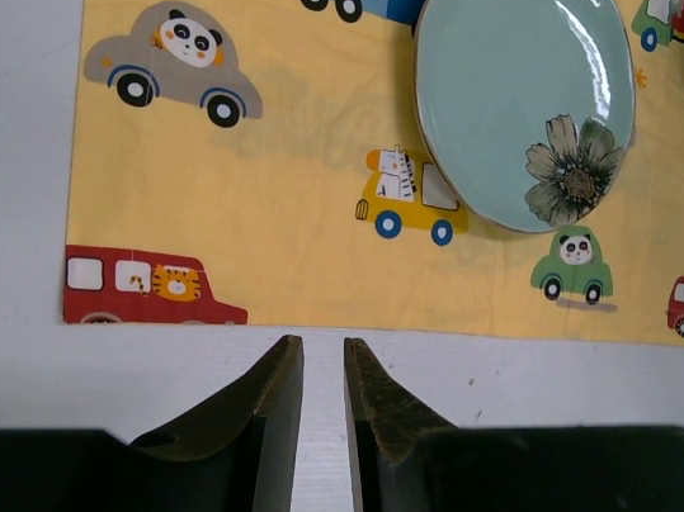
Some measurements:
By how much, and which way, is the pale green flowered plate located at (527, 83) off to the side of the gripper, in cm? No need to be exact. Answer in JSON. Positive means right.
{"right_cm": 14}
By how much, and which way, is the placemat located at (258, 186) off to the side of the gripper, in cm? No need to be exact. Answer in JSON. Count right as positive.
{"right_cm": -4}
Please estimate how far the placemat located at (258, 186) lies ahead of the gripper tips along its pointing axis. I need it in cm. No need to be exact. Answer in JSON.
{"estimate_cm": 15}
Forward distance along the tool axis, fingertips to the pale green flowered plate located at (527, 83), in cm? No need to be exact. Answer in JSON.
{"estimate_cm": 26}
